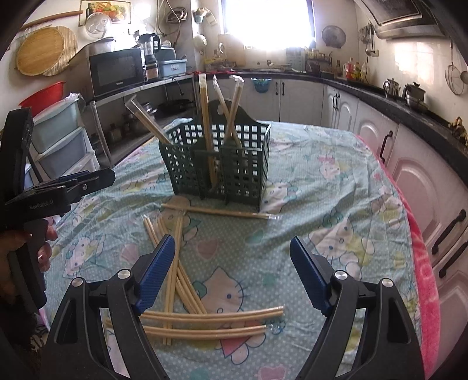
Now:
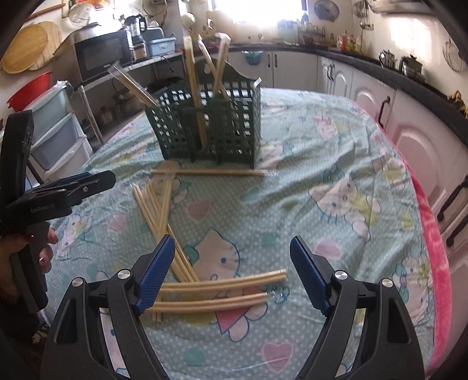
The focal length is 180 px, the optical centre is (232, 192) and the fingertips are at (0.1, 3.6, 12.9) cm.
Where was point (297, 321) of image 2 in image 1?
[290, 349]
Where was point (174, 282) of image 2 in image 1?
[184, 313]
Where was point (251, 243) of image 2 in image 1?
[253, 282]
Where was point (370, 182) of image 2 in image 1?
[367, 224]
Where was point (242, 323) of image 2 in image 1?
[243, 349]
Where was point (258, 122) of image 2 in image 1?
[266, 166]
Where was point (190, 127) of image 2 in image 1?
[201, 168]
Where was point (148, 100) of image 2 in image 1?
[162, 136]
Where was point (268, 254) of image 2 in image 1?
[268, 292]
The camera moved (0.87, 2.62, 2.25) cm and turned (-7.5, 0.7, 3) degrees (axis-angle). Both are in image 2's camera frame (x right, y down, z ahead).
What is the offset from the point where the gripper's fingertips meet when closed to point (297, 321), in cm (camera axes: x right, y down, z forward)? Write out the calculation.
Match in image 1: (290, 349)
Lens distortion: too large to triangulate
Depth by eye ≈ 12.3 cm
Right of the camera ≈ 5.8 cm
Down from the camera ≈ 11.6 cm
From the fingertips = (right, down, depth) − fingertips = (5.8, 11.6, 12.3) − (0.1, 3.6, 12.9) = (5.7, 8.0, -0.6) cm
Between the fingers? no
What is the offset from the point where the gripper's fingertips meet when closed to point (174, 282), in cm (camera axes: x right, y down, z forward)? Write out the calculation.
Match in image 1: (184, 313)
Lens distortion: large, but it mostly cancels out here
With the camera's turn undone = (184, 313) rotated by (7.5, -0.7, -3) degrees = (191, 284)
Shift in x = 191 − 174 = 17 px
Pixels from centre = 191 − 232 = -41 px
Depth = (focal length × move right − pixels from centre × move ahead) / shift = (180 × 0.87 − (-41) × 2.25) / 17 = (156.6 − (-92.25)) / 17 = 248.85 / 17 = 14.6 cm
Right of the camera ≈ -5.4 cm
Down from the camera ≈ 8.5 cm
From the fingertips = (right, down, depth) − fingertips = (-5.4, 8.5, 14.6) − (0.1, 3.6, 12.9) = (-5.5, 4.9, 1.7) cm
Between the fingers? no
